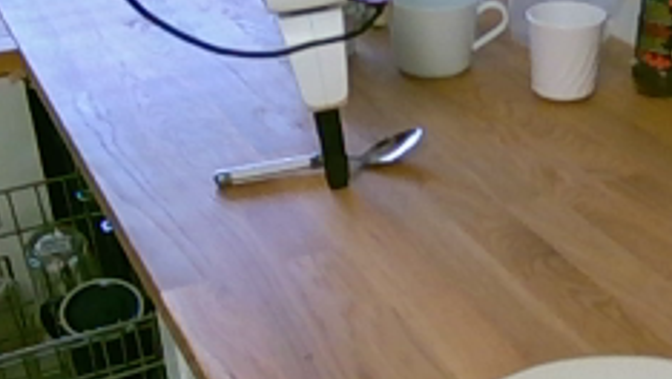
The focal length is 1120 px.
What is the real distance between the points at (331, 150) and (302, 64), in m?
0.107
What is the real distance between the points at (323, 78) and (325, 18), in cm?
4.6
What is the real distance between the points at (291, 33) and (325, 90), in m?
0.051
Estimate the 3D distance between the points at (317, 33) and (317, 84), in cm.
4.0
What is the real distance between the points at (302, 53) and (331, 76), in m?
0.028
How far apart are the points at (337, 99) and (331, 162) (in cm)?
9.1
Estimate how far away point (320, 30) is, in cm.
86.5
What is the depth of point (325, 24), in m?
0.865
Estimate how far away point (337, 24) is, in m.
0.866
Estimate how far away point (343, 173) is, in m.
0.982
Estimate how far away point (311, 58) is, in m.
0.871
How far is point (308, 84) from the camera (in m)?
0.880
